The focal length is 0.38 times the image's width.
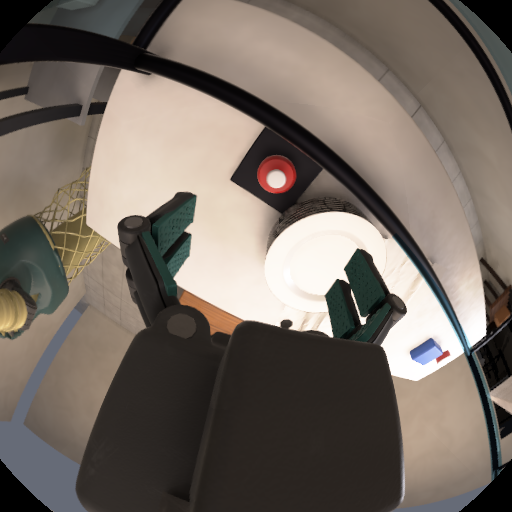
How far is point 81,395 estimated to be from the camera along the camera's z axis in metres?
1.528

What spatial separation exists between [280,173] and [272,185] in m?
0.024

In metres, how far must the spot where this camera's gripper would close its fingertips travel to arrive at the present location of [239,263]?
0.381

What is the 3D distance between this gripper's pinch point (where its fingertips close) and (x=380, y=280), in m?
0.075

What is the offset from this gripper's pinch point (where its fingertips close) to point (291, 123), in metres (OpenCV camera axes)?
(0.043, -0.192, 0.106)

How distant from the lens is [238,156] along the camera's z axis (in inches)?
14.05

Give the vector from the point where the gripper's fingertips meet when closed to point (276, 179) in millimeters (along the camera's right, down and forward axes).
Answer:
(24, -121, 166)

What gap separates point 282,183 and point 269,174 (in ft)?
0.085

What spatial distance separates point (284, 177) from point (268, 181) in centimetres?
2.7

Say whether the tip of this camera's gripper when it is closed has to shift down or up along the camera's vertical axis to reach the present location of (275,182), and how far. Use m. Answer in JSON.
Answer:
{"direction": "up", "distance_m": 0.117}

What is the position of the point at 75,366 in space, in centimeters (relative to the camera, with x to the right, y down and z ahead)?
(-276.1, 169.0, 175.3)

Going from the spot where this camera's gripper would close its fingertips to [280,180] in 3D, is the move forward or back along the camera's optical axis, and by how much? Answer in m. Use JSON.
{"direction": "forward", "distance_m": 0.167}

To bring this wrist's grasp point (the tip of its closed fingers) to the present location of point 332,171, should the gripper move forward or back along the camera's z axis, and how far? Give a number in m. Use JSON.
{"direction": "forward", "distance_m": 0.142}

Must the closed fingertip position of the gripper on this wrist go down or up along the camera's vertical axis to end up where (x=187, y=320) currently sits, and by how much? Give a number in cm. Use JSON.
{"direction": "down", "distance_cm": 2.1}

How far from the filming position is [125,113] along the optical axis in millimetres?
300

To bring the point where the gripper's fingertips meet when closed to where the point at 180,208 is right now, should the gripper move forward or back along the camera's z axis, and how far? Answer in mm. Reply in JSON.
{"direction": "back", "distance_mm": 37}

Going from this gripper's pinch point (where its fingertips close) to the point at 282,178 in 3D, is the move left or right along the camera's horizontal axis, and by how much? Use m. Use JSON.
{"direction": "right", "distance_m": 0.033}

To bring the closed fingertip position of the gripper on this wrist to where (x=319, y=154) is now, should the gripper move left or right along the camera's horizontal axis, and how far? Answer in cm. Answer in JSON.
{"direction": "right", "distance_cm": 8.7}

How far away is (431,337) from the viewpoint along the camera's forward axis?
66.1cm

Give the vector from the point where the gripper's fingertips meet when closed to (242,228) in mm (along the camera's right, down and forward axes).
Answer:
(-41, -60, 316)
